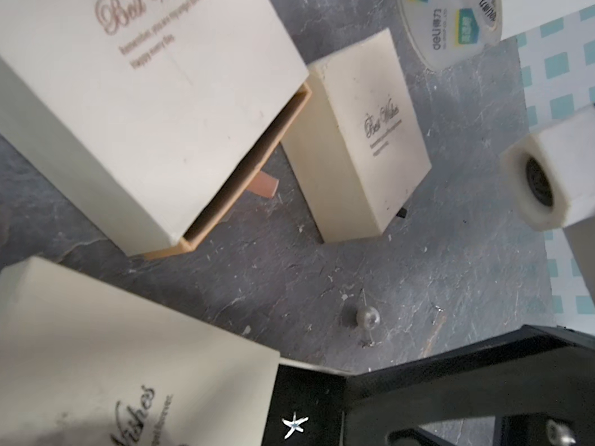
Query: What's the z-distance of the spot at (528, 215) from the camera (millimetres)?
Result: 136 millimetres
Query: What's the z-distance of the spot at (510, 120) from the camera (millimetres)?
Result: 523 millimetres
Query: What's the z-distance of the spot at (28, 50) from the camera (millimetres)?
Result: 86 millimetres
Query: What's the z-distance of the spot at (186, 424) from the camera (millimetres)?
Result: 96 millimetres
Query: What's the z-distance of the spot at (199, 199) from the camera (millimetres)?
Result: 113 millimetres
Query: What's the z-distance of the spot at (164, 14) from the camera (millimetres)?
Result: 113 millimetres
